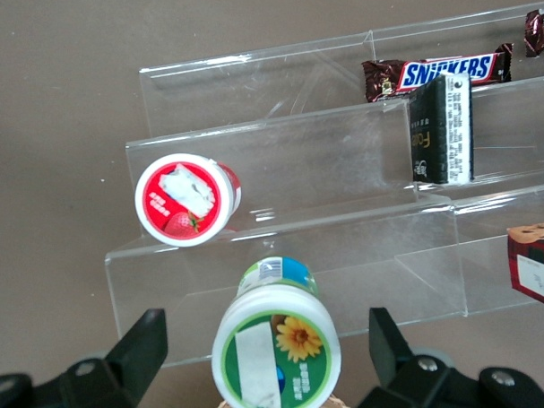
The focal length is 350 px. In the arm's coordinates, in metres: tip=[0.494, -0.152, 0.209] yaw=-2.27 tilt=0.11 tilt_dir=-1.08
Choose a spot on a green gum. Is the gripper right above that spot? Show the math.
Green gum: at (276, 345)
Going straight down, the gripper lands at: (269, 311)
Error right in the picture: about 0.003 m
Error up in the picture: about -0.008 m
Picture right, in the arm's axes = (cos(yaw), sin(yaw)) = (cos(-2.27), sin(-2.27)) = (-0.644, -0.765)
Picture up, in the arm's axes = (-sin(yaw), cos(yaw)) = (0.765, -0.644)
Move = error right * picture right + error up * picture up = 0.003 * (-0.644, -0.765) + (-0.008) * (0.765, -0.644) = (-0.008, 0.003) m
Goal = tip + move = (0.494, -0.152) + (-0.008, 0.003) = (0.486, -0.149) m
Distance to move = sqrt((-0.008)^2 + 0.003^2) = 0.009 m
Lined up (within 0.02 m)? 0.009 < 0.02, so yes
